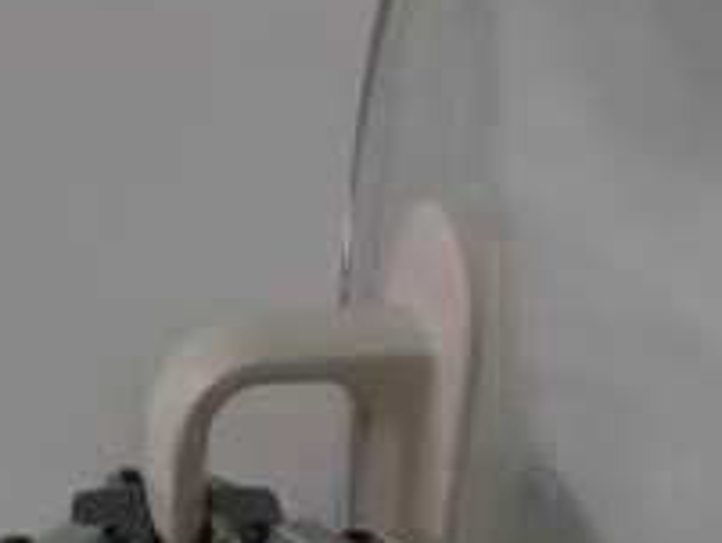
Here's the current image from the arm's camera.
How far into the scene is point (x=206, y=127), counting from the camera? Answer in a sentence.
The distance between the lens and point (x=206, y=127) is 61.3 centimeters.
Straight-line distance, point (x=274, y=149) to point (x=26, y=296)? Answer in a sentence.
The straight-line distance between point (x=274, y=149) and point (x=26, y=296) is 15.5 centimeters.
Find out if point (x=246, y=264) is farther than 200 centimeters from the camera
no
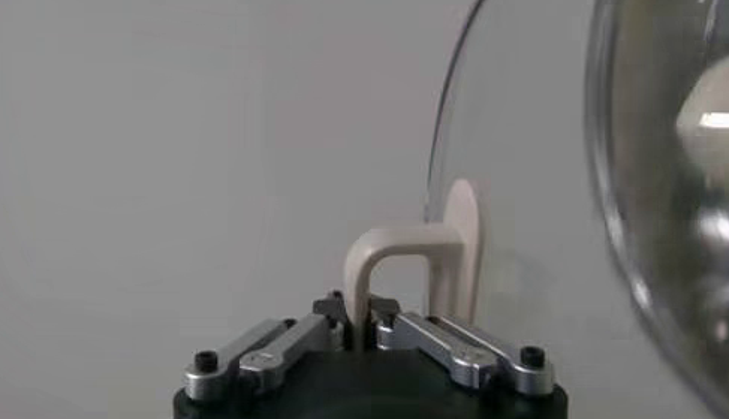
How far into the scene is point (x=271, y=15), counting from the camera? Answer in a sentence.
The distance between the lens and point (x=271, y=15) is 50.2 centimeters.
Straight-line distance, point (x=267, y=193) to point (x=171, y=255)? Answer in a sentence.
The straight-line distance between point (x=267, y=193) and point (x=171, y=255) is 13.3 centimeters.
Find out if point (x=171, y=255) is farther than 100 centimeters from the camera
no
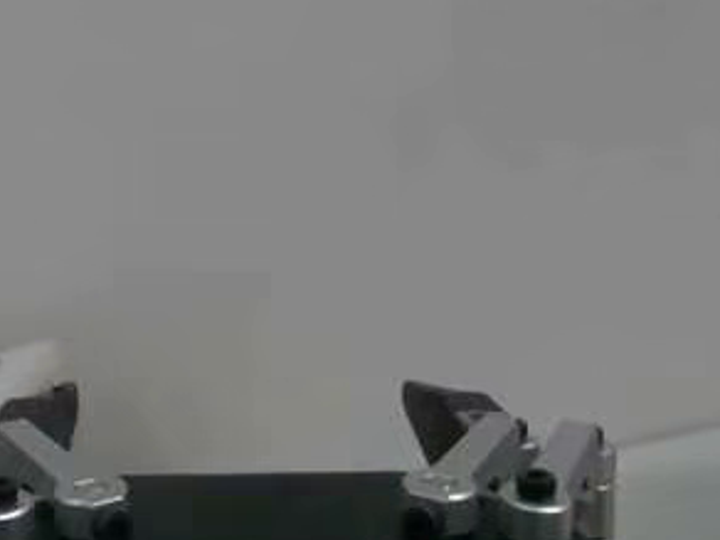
How far into the scene is point (x=104, y=324), counting from the camera? Answer in a sentence.
The distance between the lens and point (x=104, y=324) is 70.3 centimeters.
Straight-line distance, point (x=235, y=196) to point (x=474, y=358)? Answer in a sentence.
The straight-line distance between point (x=235, y=196) and point (x=474, y=358) is 23.8 centimeters.
Find out if point (x=203, y=13) is farther than 30 centimeters from the camera
yes
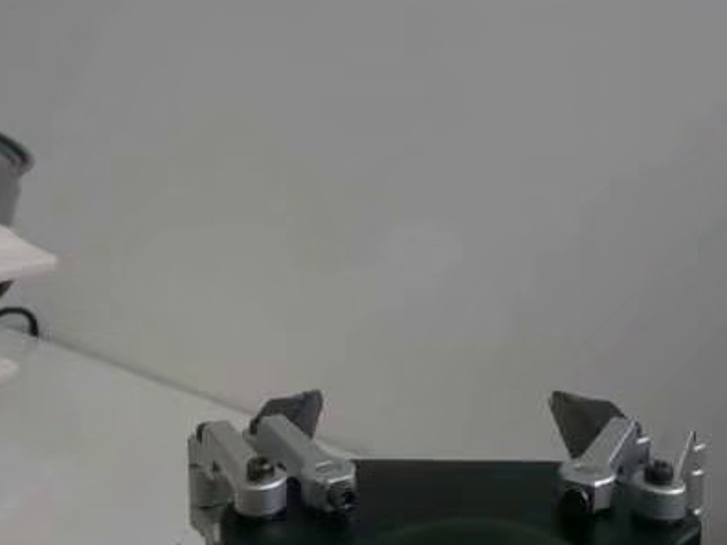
How far into the scene is point (x=177, y=382), counting from the camera? Answer in a sentence.
The distance between the lens and point (x=177, y=382) is 62.4 centimeters.
Straight-line distance, point (x=250, y=279) to point (x=134, y=266)? Answer in a sentence.
The straight-line distance between point (x=250, y=279) and point (x=134, y=266) is 11.8 centimeters.
Find out if point (x=70, y=384) is farther than 100 centimeters from the camera
no
